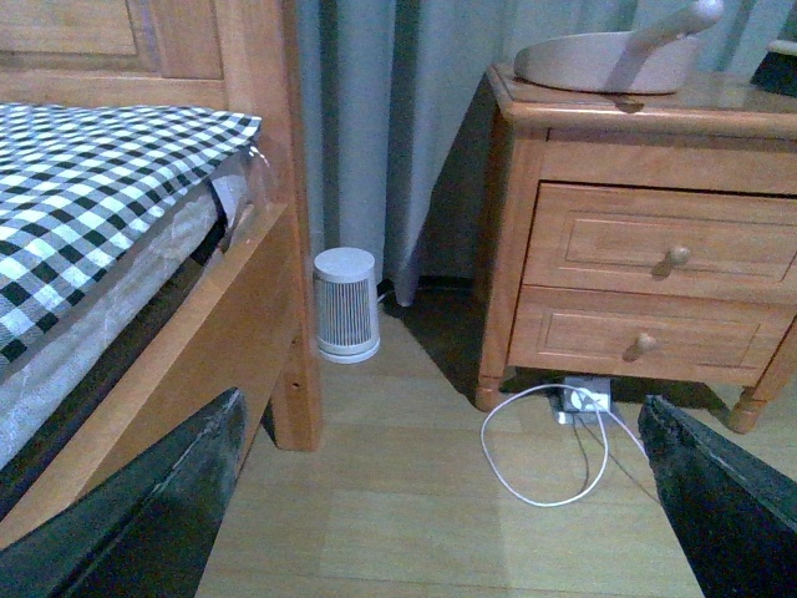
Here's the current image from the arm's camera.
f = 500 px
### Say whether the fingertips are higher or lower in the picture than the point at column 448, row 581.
In the picture, the fingertips appear higher than the point at column 448, row 581.

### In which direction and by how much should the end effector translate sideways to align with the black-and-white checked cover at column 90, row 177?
Looks like 19.3 centimetres to the left.

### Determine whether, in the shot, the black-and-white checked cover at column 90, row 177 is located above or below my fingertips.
The black-and-white checked cover at column 90, row 177 appears above the fingertips in the shot.

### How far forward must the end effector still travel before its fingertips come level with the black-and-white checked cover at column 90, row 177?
21.7 centimetres in the pointing direction.

